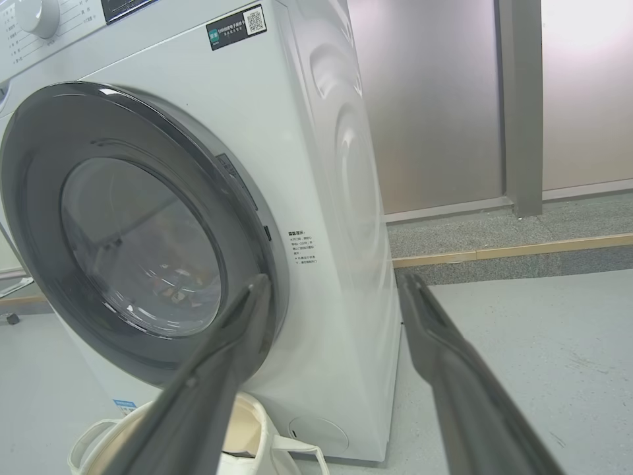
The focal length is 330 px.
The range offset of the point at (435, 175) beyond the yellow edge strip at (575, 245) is 13.4 inches.
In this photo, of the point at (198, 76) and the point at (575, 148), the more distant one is the point at (575, 148).
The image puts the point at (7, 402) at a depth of 43.5 inches.
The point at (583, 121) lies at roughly 40.3 inches from the camera.
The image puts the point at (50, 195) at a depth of 19.8 inches.
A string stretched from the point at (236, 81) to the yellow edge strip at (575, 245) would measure 41.2 inches.
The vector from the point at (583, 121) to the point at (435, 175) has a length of 20.4 inches.
